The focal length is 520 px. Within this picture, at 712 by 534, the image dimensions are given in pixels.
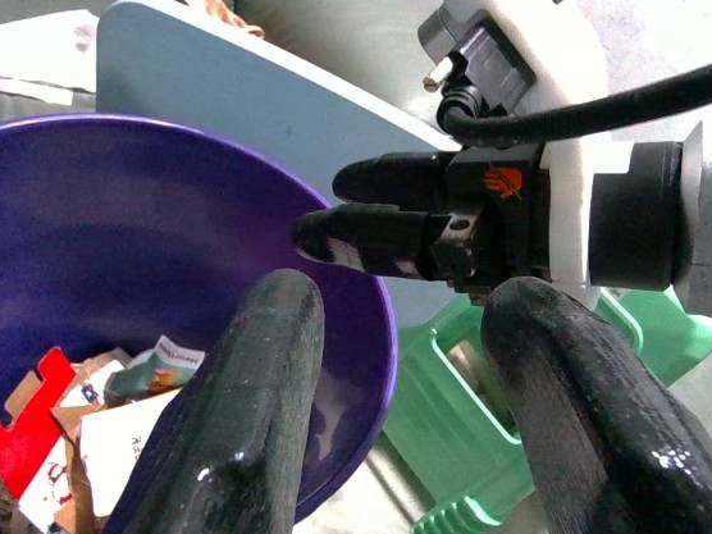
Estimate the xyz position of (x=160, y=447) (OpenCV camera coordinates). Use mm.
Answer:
(-23, 21, 62)

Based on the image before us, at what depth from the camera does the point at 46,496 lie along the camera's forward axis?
383mm

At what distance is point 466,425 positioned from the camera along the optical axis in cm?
71.7

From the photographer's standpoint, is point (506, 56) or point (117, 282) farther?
point (117, 282)

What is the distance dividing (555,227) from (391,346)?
18.5cm

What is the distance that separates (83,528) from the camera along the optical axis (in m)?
0.377

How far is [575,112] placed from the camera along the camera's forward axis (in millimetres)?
104

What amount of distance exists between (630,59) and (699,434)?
97.6cm

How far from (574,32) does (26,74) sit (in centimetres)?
61.6

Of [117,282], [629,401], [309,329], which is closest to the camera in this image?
[629,401]

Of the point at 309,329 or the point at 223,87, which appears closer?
the point at 309,329

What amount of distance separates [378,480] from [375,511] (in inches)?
1.77

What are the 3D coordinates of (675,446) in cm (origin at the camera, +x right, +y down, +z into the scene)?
(3.6, 2.0, 5.7)

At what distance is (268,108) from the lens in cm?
40.1

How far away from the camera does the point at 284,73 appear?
38.4cm

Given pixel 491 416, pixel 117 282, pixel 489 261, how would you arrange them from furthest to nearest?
pixel 491 416 > pixel 117 282 > pixel 489 261

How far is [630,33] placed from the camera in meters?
0.851

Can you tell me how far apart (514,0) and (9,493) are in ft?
1.441

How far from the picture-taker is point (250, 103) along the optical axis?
1.313 ft

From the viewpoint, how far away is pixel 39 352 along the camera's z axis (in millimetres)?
418

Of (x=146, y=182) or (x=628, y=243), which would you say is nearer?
(x=628, y=243)

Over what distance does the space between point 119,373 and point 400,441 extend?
0.474m

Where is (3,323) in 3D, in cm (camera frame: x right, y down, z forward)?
(-25.6, 4.1, 38.0)
